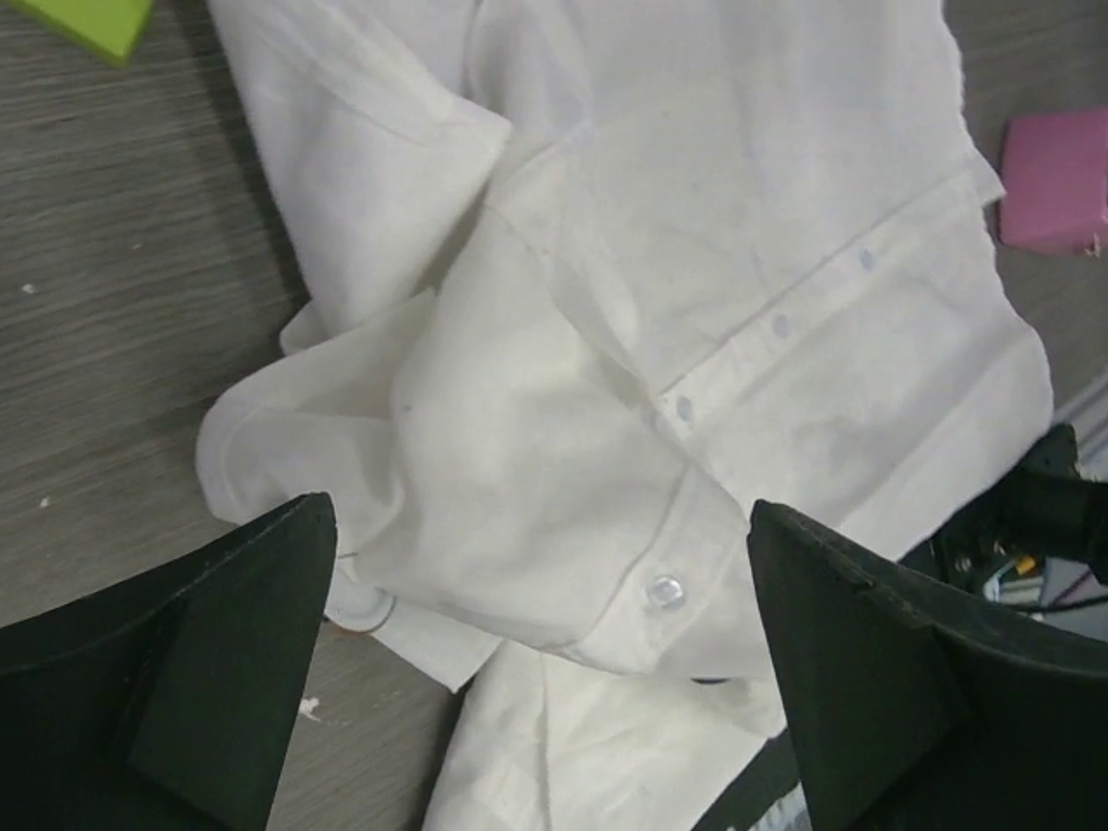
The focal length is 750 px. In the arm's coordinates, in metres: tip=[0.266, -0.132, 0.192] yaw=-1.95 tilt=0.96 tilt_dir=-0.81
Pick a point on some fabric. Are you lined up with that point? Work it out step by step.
Fabric: at (657, 321)
Where the gripper would land if it went straight down: (382, 467)
Offset right in the picture ≈ 0.173 m
Offset up in the picture ≈ 0.060 m
Picture right, in the arm's axes = (cos(yaw), sin(yaw)) = (cos(-1.95), sin(-1.95)) = (-0.370, -0.929)
Picture up, in the arm's axes = (-sin(yaw), cos(yaw)) = (0.929, -0.370)
Move = offset right × picture right + offset up × picture up = 0.173 × (-0.370, -0.929) + 0.060 × (0.929, -0.370) = (-0.008, -0.183) m
New position = tip + move = (0.266, -0.132) + (-0.008, -0.183) = (0.258, -0.315) m
Distance to move = √((-0.008)² + (-0.183)²) = 0.183 m
Lined up (within 0.02 m)? 0.183 ≥ 0.02, so no
